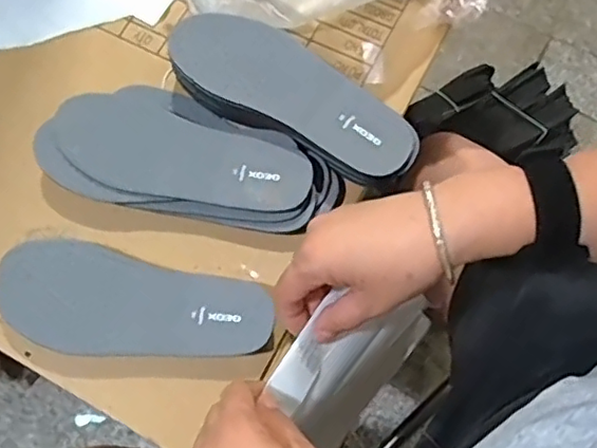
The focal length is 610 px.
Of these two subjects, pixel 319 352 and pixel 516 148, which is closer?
pixel 319 352

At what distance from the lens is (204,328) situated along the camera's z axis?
429mm

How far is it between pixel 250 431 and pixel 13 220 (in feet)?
0.906

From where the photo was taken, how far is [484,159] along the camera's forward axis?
59.7 cm

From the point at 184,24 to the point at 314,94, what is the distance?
0.117 m

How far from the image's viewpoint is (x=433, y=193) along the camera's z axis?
34.0 centimetres

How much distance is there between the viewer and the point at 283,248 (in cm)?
46.2

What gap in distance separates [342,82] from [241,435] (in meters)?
0.264

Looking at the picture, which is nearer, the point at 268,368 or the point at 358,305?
the point at 358,305

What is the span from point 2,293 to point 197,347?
5.82 inches

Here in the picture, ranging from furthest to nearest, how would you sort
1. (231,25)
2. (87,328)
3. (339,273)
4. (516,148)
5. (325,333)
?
(516,148) > (231,25) > (87,328) > (325,333) > (339,273)

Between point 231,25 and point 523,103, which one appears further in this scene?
point 523,103

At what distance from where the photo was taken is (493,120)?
3.105 feet

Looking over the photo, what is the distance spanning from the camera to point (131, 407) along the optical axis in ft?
1.413

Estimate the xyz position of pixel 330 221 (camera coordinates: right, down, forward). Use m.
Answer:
(0.018, -0.002, 0.358)

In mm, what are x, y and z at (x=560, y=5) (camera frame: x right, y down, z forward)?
(544, -453, 1296)

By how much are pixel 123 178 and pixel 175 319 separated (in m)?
0.115

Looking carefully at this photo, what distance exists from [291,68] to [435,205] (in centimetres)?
18.6

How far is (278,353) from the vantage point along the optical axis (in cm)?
44.4

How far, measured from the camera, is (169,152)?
0.463 m

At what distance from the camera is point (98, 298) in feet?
1.430

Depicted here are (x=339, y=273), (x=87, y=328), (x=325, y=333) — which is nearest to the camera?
(x=339, y=273)

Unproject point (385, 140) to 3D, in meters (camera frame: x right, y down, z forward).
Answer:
(0.062, -0.061, 0.445)
